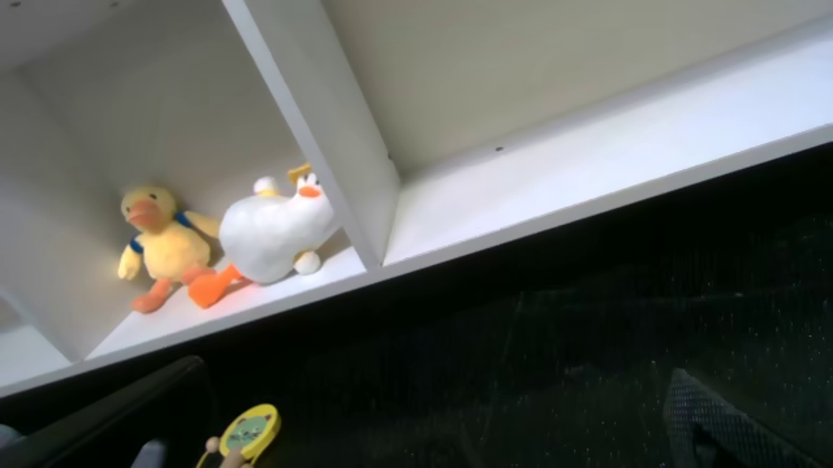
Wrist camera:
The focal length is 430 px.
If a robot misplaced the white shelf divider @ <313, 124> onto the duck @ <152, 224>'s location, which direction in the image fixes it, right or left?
Right

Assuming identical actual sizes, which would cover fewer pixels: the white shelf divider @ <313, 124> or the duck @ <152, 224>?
The duck

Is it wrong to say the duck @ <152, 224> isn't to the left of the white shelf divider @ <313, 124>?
Yes

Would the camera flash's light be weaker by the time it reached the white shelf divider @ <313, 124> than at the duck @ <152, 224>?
No

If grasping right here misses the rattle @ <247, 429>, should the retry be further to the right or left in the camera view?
Left

